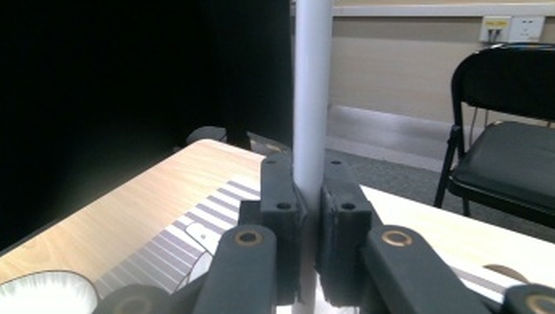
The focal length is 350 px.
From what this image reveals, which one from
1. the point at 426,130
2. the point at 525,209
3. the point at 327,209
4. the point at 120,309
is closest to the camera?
the point at 120,309

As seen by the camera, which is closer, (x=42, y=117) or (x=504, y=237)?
(x=504, y=237)

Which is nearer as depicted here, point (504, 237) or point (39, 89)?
point (504, 237)

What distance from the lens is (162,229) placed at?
491 mm

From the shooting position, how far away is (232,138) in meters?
1.857

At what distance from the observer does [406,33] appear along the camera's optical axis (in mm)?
1414

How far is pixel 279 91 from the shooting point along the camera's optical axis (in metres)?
1.537

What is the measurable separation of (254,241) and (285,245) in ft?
0.040

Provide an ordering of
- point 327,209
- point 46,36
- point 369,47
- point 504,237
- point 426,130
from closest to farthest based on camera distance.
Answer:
point 327,209
point 504,237
point 46,36
point 369,47
point 426,130

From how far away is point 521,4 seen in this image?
3.711ft

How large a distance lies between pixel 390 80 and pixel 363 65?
14.0cm

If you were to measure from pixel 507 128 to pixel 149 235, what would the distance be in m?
1.035

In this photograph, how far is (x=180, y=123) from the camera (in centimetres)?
172.2

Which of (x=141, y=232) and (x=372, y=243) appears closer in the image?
(x=372, y=243)

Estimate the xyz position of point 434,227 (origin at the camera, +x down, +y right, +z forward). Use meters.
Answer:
(0.087, 0.193, 0.435)

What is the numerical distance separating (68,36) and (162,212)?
1008 mm

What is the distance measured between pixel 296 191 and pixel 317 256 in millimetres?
18

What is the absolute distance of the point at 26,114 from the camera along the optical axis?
45.77 inches

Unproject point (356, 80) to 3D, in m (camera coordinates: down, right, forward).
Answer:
(-0.360, 0.369, 1.655)

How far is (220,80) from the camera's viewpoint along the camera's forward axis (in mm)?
1713

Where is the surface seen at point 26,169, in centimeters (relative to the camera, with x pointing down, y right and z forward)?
(4.3, -88.5, 121.0)

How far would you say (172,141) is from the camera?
1725mm

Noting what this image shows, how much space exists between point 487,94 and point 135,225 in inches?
29.62
